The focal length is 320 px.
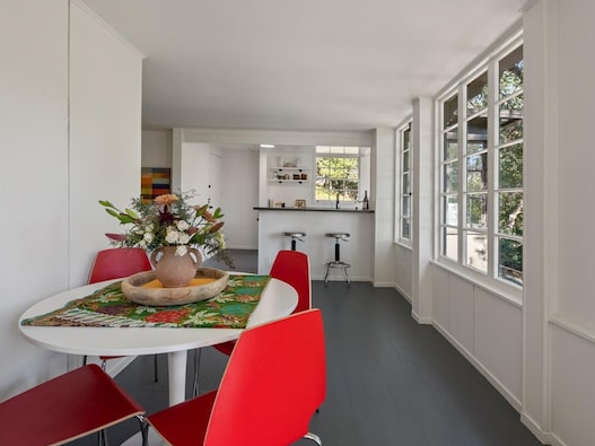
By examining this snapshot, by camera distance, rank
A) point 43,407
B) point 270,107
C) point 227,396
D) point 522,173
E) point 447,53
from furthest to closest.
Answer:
point 270,107 > point 447,53 > point 522,173 > point 43,407 > point 227,396

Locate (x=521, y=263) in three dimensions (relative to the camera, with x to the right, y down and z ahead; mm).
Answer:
(1408, 255, 2027)

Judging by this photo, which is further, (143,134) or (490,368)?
(143,134)

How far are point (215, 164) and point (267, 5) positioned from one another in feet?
17.6

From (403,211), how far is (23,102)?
4182mm

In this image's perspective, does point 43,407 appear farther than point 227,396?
Yes

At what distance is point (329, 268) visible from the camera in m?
5.00

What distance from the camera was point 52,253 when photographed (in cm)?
175

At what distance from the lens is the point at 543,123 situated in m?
1.65

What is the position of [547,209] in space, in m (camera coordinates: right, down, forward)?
(1.28, -0.07, 1.64)

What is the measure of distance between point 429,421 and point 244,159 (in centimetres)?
669

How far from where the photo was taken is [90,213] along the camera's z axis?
204 centimetres

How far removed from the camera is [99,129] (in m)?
2.11

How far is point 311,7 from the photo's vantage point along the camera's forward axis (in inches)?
72.4

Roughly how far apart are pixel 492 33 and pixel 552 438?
2.38 m

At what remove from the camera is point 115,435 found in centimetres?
163

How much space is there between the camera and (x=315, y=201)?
6.60 meters

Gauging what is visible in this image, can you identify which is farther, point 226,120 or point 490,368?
point 226,120

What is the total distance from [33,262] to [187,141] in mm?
3854

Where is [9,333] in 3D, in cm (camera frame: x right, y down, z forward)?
(-136, 52, 150)

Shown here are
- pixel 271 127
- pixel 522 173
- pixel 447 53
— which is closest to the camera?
pixel 522 173

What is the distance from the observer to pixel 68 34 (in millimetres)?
1808

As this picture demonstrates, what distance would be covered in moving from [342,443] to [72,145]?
222 centimetres
